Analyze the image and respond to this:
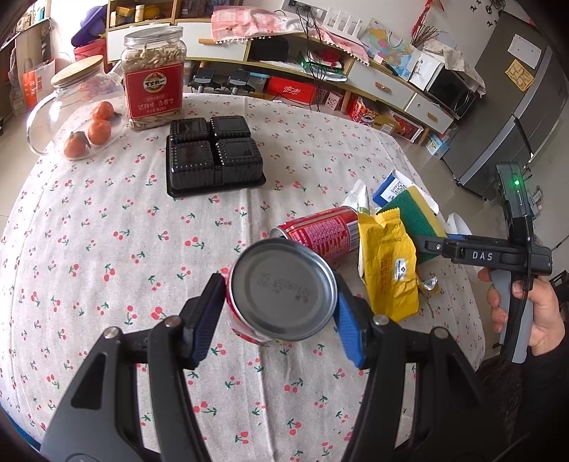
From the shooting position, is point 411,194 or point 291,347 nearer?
point 291,347

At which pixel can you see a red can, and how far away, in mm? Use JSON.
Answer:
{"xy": [283, 289], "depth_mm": 95}

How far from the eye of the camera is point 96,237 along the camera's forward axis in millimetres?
167

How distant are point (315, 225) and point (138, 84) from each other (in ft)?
0.921

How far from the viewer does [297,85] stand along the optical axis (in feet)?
3.429

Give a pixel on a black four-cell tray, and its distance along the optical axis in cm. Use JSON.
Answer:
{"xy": [213, 153], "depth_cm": 23.0}

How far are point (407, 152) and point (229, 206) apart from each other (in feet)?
4.635

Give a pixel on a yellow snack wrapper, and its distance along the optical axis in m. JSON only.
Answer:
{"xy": [387, 263], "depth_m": 0.186}

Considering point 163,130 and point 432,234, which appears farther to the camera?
point 163,130

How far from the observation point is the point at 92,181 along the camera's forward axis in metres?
0.196

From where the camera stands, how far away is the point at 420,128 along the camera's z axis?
4.076ft

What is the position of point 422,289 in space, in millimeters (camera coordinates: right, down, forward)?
(201, 90, 240)

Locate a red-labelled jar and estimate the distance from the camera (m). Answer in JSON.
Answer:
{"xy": [154, 79], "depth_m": 0.207}

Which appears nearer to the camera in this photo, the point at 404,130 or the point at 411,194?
the point at 411,194

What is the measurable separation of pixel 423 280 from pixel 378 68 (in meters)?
1.193

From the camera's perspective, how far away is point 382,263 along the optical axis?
0.183 m

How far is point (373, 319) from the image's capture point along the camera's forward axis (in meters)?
0.073

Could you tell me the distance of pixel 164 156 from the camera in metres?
0.244

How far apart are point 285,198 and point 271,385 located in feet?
0.666

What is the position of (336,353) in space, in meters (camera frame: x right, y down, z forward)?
(0.058, 0.123, 0.175)

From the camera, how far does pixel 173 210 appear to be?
0.685 ft

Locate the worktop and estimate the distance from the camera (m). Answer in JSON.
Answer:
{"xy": [106, 248], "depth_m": 0.165}
